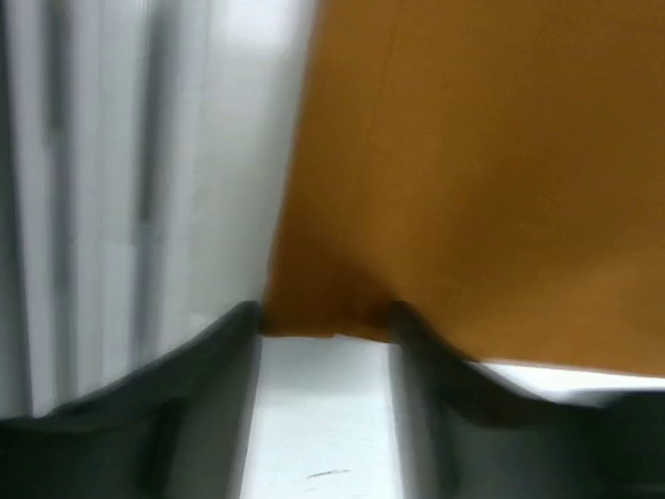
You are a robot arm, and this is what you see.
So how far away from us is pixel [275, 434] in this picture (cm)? The camera is 17 cm from pixel [275, 434].
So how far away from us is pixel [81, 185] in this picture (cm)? Somewhere near 14 cm.
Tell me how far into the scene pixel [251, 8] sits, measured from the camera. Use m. About 0.12 m.
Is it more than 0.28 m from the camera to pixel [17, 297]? No.
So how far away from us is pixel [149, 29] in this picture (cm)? That's 12 cm.
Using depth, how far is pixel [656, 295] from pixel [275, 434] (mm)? Close to 127 mm.
